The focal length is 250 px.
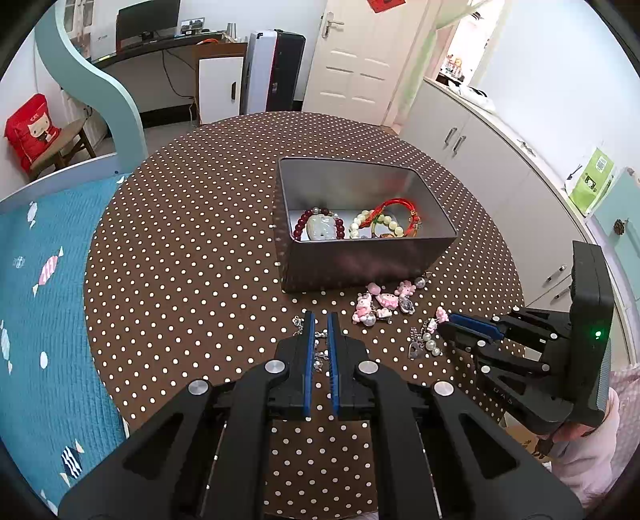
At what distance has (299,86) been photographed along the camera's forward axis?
1.750m

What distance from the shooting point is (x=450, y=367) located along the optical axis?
7.39 inches

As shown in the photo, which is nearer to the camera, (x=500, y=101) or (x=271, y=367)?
(x=271, y=367)

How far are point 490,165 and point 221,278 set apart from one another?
1.042 meters

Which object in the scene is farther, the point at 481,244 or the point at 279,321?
the point at 481,244

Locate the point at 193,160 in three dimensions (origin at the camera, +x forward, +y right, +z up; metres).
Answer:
(0.274, -0.167, 0.129)

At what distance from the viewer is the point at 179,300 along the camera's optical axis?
0.568 feet

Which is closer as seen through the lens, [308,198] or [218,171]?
[308,198]

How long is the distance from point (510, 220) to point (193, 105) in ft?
7.468

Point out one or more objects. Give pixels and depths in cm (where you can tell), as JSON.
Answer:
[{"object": "grey metal tin", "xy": [372, 264], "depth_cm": 18.7}, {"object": "pink charm bracelet", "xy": [386, 302]}, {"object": "pearl-and-heart charm bracelet", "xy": [426, 340]}, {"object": "round table", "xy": [180, 260], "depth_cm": 19.3}, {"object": "silver chain", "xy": [321, 354]}, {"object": "teal bedspread", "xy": [36, 320]}]

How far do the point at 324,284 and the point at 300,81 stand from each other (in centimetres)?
216.2

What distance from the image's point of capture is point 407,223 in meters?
0.259

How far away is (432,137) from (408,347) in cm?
119.9

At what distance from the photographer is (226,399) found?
0.062 meters

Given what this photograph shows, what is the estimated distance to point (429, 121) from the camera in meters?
1.029

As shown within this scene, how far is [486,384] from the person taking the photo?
128 mm

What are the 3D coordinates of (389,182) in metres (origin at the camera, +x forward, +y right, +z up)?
(0.241, 0.071, 0.079)

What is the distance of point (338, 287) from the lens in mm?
209
